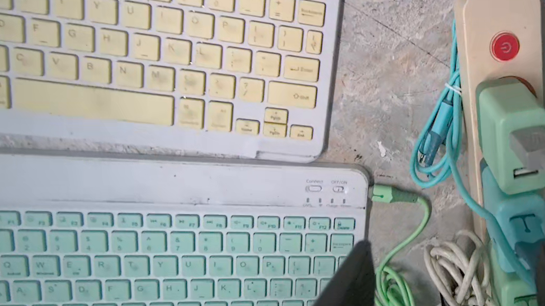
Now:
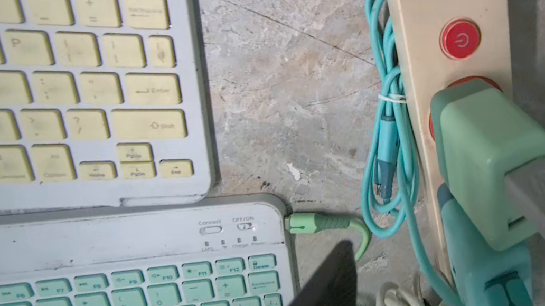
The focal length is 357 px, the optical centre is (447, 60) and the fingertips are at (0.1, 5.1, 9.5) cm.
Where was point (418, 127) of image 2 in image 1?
[469, 110]
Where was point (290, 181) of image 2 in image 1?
[377, 157]
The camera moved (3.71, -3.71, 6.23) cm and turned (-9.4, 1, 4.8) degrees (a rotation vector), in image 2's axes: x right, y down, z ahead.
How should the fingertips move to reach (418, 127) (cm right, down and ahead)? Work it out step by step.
In image 1: (469, 110)
Lens distortion: small
With the camera's turn undone = (469, 110) rotated by (9.4, -1, -4.8) degrees = (464, 49)
Parallax in y = 49 − 127 = -78 px
Pixels from centre = 49 − 60 = -11 px
Depth = (focal length × move down − pixels from centre × move ahead) ÷ parallax = (357 × (-3.71) − (-11) × 6.23) ÷ (-78) = (-1324.47 − (-68.53)) ÷ (-78) = -1255.94 ÷ (-78) = 16.1 cm
Right of the camera ≈ -1.3 cm
Down from the camera ≈ 2.8 cm
Offset = (right, down, depth) − fingertips = (-1.3, 2.8, 16.1) − (0.1, 5.1, 9.5) = (-1.4, -2.3, 6.6) cm
Between the fingers? no
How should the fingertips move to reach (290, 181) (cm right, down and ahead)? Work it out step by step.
In image 1: (377, 157)
Lens distortion: small
With the camera's turn undone = (377, 157) rotated by (9.4, -1, -4.8) degrees = (379, 102)
Parallax in x = 379 − 290 = 89 px
Pixels from centre = 379 − 447 = -68 px
Depth = (focal length × move right − pixels from centre × move ahead) ÷ parallax = (357 × 3.71 − (-68) × 6.23) ÷ 89 = (1324.47 − (-423.64)) ÷ 89 = 1748.11 ÷ 89 = 19.6 cm
Right of the camera ≈ -8.7 cm
Down from the camera ≈ 6.2 cm
Offset = (right, down, depth) − fingertips = (-8.7, 6.2, 19.6) − (0.1, 5.1, 9.5) = (-8.8, 1.1, 10.1) cm
Between the fingers? no
